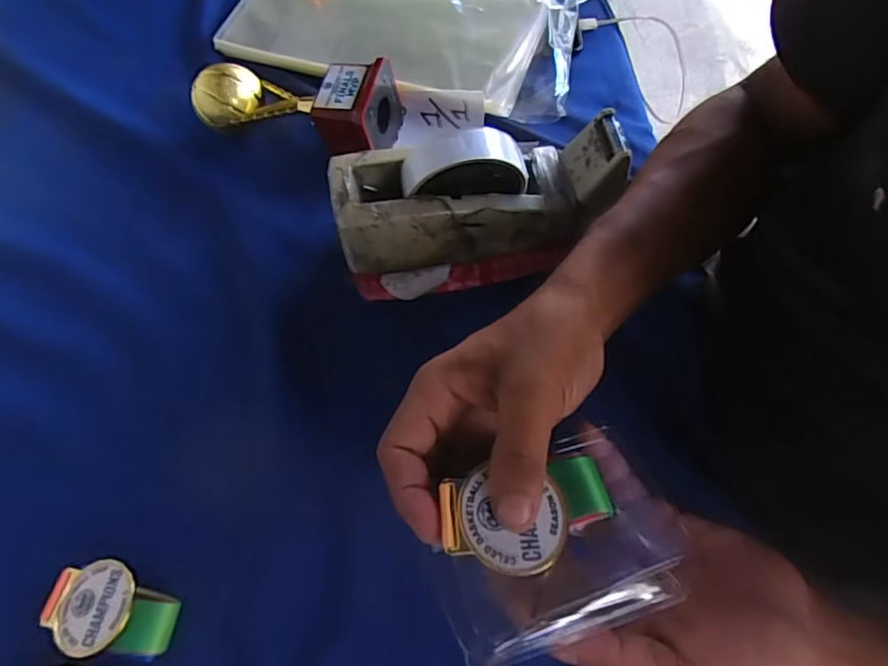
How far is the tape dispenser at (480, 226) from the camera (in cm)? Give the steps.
Opposite edges: (334, 223), (631, 171)
True size ≈ 21.3 cm
Size in pixels = √((631 − 334)² + (223 − 171)²) = 302 px
Focal length ≈ 570 px
Depth = focal length × true size ÷ size in pixels = 570 × 21.3 ÷ 302 = 40.2 cm
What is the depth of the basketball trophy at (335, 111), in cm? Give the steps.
Opposite edges: (194, 111), (402, 105)
True size ≈ 18.4 cm
Size in pixels = √((402 − 194)² + (111 − 105)²) = 208 px
Depth = focal length × true size ÷ size in pixels = 570 × 18.4 ÷ 208 = 50.4 cm
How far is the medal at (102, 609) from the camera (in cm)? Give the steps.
Opposite edges: (43, 609), (180, 609)
True size ≈ 8.4 cm
Size in pixels = 180 − 43 = 137 px
Depth = focal length × true size ÷ size in pixels = 570 × 8.4 ÷ 137 = 34.9 cm
